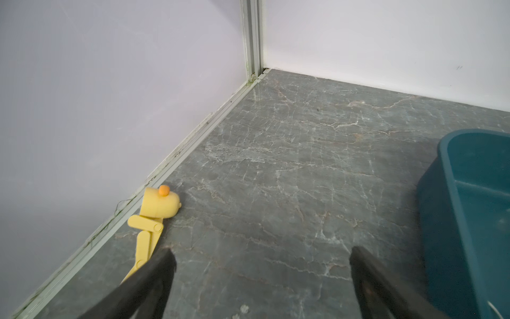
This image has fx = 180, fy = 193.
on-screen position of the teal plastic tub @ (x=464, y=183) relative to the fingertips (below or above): above
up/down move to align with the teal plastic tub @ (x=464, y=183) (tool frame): down: 3 cm
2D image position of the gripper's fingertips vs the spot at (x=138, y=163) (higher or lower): lower
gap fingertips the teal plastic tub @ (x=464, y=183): 26 cm
